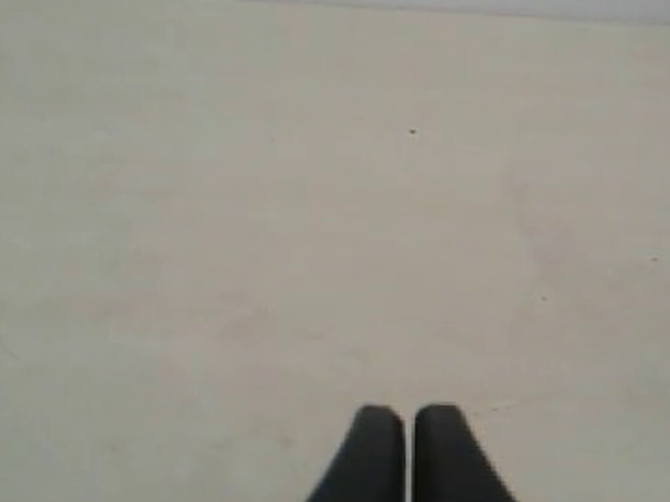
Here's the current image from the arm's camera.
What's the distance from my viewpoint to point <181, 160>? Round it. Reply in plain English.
The camera sees point <181, 160> at a depth of 0.48 m.

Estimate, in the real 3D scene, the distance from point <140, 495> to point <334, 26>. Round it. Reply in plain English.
A string stretched from point <140, 495> to point <334, 26> would measure 0.40 m.

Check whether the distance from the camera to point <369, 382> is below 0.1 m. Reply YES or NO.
NO

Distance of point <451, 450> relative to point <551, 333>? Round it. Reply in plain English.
Point <551, 333> and point <451, 450> are 0.29 m apart.

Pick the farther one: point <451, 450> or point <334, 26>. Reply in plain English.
In this photo, of point <451, 450> and point <334, 26>, the more distant one is point <334, 26>.

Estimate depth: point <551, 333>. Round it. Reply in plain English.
The picture puts point <551, 333> at a depth of 0.38 m.

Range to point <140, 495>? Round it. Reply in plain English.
Point <140, 495> is at a depth of 0.31 m.

